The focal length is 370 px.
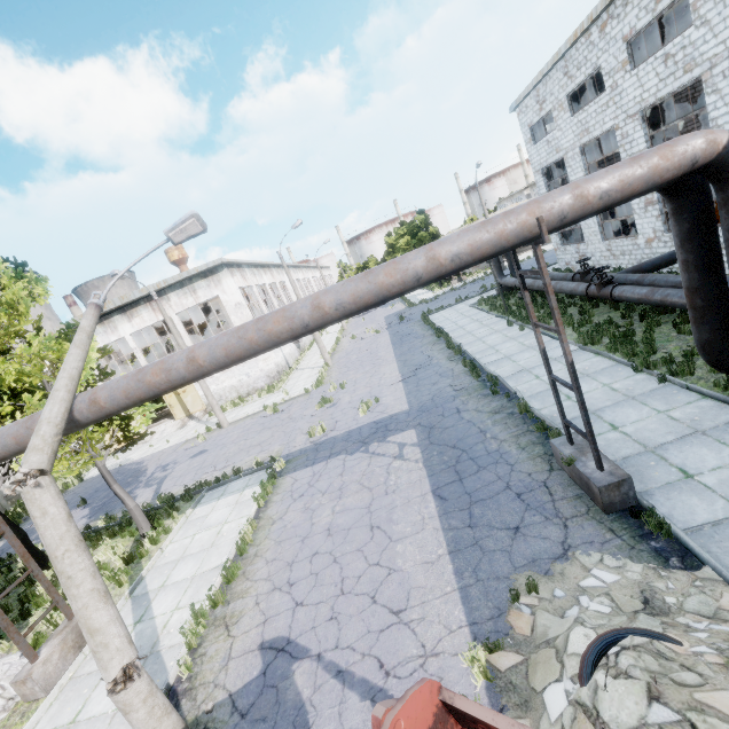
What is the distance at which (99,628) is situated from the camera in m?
5.16

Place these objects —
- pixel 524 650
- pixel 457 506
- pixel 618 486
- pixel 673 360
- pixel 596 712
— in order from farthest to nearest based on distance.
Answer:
pixel 673 360 → pixel 457 506 → pixel 618 486 → pixel 524 650 → pixel 596 712

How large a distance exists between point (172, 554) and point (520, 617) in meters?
10.1

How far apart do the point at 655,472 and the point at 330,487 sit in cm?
781

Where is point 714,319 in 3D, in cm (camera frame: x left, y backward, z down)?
(-625, -654, -81)

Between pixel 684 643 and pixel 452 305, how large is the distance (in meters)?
28.0

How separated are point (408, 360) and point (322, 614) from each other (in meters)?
14.8

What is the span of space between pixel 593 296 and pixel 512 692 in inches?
576

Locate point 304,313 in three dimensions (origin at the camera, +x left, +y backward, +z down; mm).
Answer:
(927, -5650, -788)

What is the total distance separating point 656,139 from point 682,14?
8971 mm

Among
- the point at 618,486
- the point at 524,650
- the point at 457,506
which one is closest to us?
the point at 524,650

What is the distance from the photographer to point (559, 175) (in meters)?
24.0

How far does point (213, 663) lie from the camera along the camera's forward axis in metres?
6.78

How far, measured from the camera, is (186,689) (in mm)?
6493

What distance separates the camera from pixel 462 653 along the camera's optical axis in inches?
206

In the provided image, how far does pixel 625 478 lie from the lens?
6.17 meters

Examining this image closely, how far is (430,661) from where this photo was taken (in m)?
5.29

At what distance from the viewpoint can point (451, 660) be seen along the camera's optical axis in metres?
5.20

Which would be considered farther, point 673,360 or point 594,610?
point 673,360

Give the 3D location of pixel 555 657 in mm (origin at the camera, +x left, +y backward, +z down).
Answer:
(-2330, -4488, 3573)

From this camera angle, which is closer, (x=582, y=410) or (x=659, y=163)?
(x=659, y=163)

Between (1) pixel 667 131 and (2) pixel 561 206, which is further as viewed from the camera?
(1) pixel 667 131

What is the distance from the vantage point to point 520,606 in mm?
5442
